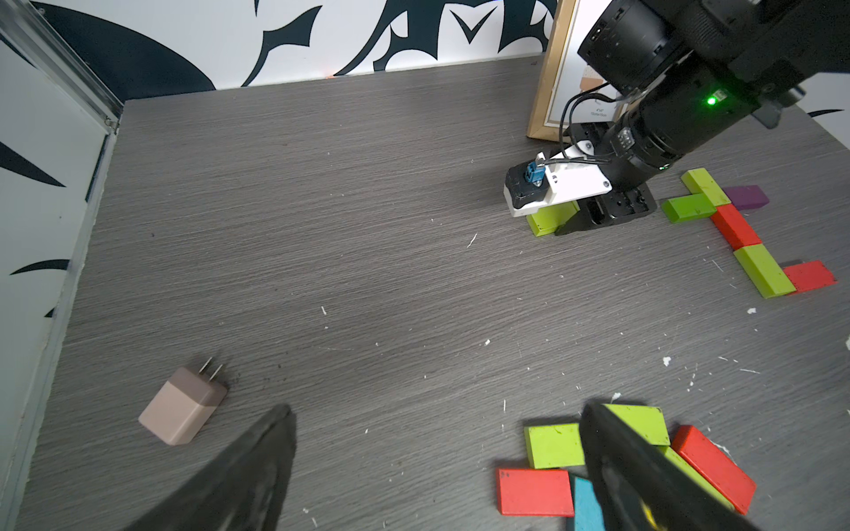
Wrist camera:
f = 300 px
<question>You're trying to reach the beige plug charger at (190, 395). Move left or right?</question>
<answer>left</answer>
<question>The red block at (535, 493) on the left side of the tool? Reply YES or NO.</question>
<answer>NO</answer>
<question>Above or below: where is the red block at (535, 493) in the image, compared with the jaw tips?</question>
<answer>below</answer>
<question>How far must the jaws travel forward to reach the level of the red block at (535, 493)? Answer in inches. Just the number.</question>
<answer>2.8</answer>
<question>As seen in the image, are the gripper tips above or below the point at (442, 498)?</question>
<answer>above</answer>
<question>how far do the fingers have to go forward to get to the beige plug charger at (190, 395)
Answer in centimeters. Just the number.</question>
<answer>11.1</answer>
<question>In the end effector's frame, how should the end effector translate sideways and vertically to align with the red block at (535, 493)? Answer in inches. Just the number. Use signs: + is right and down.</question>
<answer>[3.3, 7.2]</answer>
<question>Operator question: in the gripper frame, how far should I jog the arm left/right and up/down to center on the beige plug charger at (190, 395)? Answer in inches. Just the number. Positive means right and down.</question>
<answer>[-8.1, 4.9]</answer>
